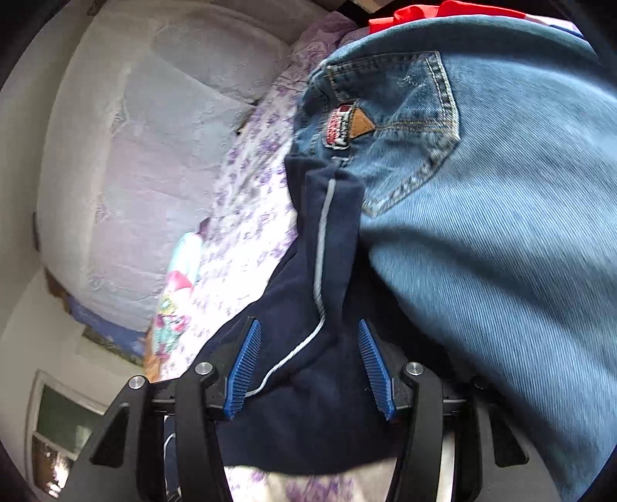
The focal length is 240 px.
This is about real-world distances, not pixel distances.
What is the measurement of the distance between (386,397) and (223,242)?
0.733 m

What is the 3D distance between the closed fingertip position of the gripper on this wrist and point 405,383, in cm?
6.7

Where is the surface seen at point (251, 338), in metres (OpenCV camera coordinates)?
(-0.027, 0.034, 0.100)

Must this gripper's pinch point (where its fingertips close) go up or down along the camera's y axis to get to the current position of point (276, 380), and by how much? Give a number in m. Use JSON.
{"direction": "down", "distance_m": 0.057}

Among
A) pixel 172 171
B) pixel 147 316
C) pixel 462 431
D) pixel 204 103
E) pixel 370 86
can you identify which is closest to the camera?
pixel 462 431

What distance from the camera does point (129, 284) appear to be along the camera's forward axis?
101.5 cm

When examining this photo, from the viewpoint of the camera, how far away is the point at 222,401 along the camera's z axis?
0.200 ft

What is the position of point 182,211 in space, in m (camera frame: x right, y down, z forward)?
(-0.543, -0.213, 0.887)

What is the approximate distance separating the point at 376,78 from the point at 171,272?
899mm

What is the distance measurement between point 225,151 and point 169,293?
52.5 cm

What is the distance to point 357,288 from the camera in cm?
14.5

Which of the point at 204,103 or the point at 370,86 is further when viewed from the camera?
the point at 204,103

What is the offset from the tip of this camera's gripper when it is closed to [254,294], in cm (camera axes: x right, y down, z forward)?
(-8.3, 1.1, 20.7)

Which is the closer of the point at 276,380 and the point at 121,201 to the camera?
the point at 276,380

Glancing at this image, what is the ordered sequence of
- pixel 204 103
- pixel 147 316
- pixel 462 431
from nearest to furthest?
pixel 462 431 < pixel 204 103 < pixel 147 316

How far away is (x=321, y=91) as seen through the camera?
0.548 feet

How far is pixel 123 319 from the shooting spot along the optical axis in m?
1.122

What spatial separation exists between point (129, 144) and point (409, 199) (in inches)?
39.97

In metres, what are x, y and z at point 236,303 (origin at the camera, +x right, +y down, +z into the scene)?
(-0.124, 0.070, 0.380)

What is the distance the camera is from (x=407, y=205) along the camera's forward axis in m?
0.094

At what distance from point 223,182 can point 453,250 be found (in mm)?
797

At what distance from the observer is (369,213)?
11.8 centimetres

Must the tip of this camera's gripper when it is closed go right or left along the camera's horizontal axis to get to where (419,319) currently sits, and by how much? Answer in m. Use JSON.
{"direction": "right", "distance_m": 0.040}

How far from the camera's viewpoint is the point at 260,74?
1.846 ft

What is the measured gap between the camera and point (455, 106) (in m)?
0.067

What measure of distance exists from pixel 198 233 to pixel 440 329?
3.462ft

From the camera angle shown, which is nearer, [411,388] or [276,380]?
[411,388]
